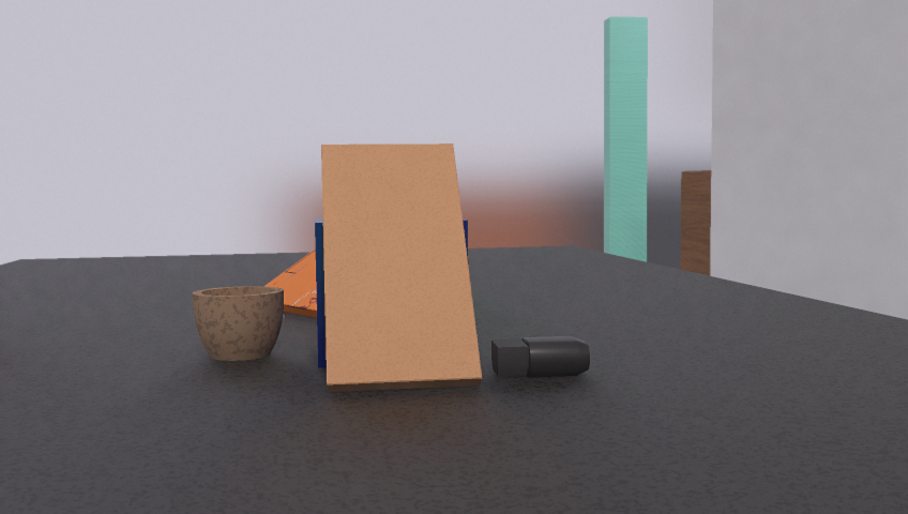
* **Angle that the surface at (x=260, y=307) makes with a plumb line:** 3°
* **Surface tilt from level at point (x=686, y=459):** 0°
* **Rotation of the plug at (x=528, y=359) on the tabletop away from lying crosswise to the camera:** 6°
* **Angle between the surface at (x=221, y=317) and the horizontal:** 84°
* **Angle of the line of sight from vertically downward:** 85°
